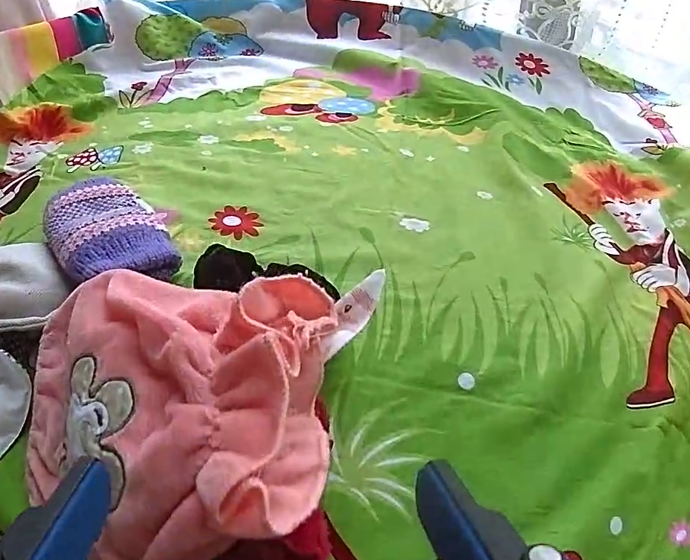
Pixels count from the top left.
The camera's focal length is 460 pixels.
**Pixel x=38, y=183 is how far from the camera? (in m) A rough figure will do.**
0.36 m

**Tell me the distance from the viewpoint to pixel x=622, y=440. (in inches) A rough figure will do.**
9 in

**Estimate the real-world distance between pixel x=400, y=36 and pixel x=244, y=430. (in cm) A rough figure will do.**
55 cm

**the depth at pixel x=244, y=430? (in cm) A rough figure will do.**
12 cm

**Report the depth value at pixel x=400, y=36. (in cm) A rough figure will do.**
53 cm

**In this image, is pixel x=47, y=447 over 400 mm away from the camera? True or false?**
false

